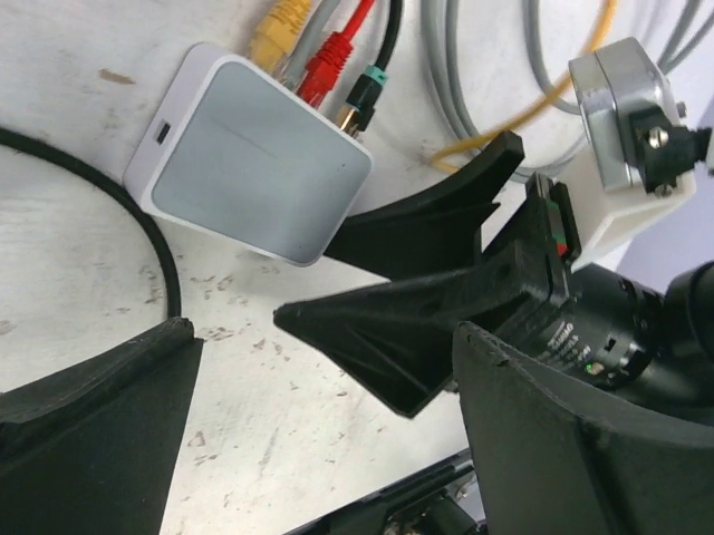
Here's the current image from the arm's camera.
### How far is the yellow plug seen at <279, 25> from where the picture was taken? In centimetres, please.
18.8cm.

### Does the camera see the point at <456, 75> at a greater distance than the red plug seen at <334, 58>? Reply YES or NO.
YES.

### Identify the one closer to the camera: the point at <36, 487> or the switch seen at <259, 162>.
The point at <36, 487> is in front.

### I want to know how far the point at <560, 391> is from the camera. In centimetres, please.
Estimated at 8.9cm.

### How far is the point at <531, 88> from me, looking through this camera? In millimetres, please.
That's 357mm.

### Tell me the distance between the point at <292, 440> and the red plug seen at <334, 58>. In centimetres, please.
Looks like 27.5cm.

